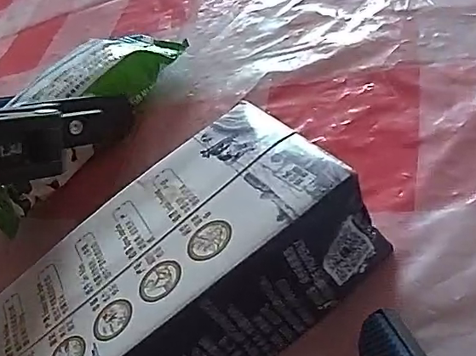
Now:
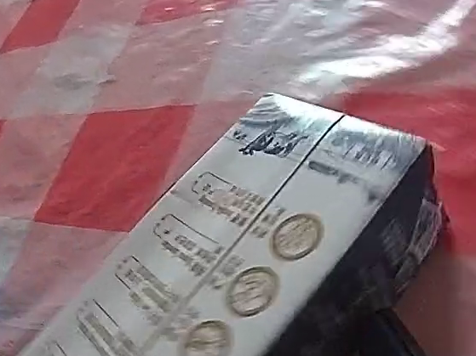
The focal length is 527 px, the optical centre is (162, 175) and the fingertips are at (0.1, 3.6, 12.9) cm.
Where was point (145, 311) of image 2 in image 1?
[84, 281]
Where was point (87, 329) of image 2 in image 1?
[42, 288]
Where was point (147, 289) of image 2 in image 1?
[92, 263]
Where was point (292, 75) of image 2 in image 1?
[229, 76]
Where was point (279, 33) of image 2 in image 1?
[221, 42]
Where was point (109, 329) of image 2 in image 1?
[56, 291]
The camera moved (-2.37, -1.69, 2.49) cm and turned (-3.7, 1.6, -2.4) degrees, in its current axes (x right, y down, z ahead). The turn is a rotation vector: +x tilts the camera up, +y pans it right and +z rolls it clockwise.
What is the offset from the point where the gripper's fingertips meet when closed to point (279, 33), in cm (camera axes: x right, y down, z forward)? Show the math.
Same point in image 1: (221, 42)
Lens distortion: small
With the camera's turn undone = (221, 42) rotated by (3.7, -1.6, 2.4) degrees = (213, 8)
Parallax in x = 213 − 279 = -66 px
Pixels from centre = 213 − 162 = 51 px
Depth = (focal length × move right − pixels from centre × move ahead) ÷ parallax = (527 × (-2.37) − 51 × 2.49) ÷ (-66) = (-1248.99 − 126.99) ÷ (-66) = -1375.98 ÷ (-66) = 20.8 cm
Right of the camera ≈ 4.9 cm
Down from the camera ≈ -5.9 cm
Offset = (right, down, depth) − fingertips = (4.9, -5.9, 20.8) − (0.1, 3.6, 12.9) = (4.8, -9.5, 7.9) cm
Between the fingers? no
